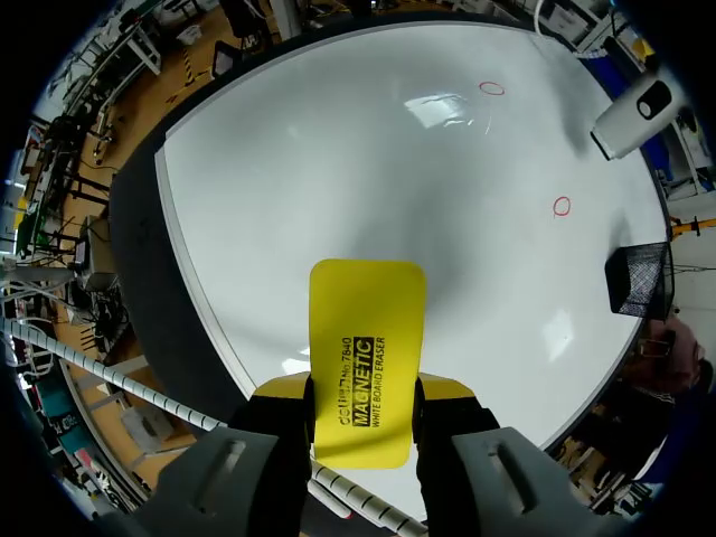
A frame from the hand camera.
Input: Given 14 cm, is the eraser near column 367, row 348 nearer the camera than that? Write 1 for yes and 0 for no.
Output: 1
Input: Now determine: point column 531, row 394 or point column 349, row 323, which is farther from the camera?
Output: point column 531, row 394
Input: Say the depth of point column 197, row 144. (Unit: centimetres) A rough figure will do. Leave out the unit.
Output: 18
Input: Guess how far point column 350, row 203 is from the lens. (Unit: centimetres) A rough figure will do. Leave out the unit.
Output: 17
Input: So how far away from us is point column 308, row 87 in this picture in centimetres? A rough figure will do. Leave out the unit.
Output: 18
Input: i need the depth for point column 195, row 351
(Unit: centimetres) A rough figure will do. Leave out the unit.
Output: 17
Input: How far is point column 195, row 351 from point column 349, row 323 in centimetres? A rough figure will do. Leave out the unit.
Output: 18
